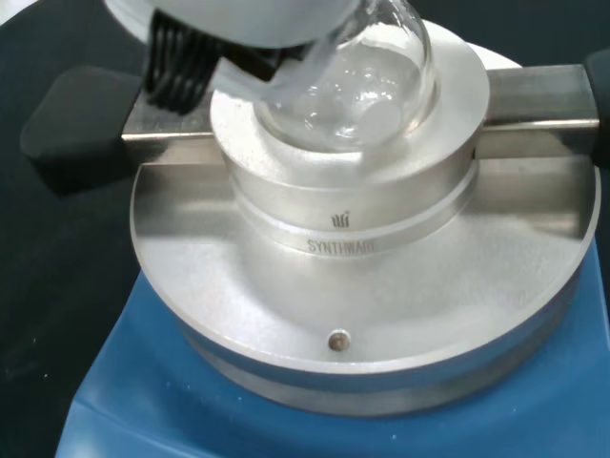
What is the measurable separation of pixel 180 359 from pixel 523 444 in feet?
0.34

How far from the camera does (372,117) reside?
0.15 m

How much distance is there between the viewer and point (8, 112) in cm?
38.7

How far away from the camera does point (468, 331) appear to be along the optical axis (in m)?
0.14

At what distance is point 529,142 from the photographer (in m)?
0.16

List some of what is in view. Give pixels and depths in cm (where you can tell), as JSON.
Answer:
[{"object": "round metal block", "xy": [353, 224], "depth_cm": 15.2}, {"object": "clear round-bottom flask", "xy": [367, 86]}, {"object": "black clamp knob", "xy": [71, 124], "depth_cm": 17.3}, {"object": "blue heater", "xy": [143, 415], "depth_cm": 17.2}]

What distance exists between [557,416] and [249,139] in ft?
0.37

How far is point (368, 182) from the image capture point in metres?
0.14

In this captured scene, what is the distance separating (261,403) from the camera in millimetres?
173

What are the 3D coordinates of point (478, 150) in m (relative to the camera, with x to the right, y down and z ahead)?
(0.046, -0.022, 0.159)

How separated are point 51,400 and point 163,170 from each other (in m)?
0.13

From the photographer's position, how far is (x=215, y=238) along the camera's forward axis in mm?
171

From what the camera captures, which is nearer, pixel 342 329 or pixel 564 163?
pixel 342 329

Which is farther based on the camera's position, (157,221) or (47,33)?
(47,33)

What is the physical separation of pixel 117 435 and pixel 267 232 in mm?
72

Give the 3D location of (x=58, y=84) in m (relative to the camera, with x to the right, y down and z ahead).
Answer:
(-0.078, -0.046, 0.184)

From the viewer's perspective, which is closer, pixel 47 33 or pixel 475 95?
pixel 475 95

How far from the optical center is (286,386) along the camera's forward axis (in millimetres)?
158
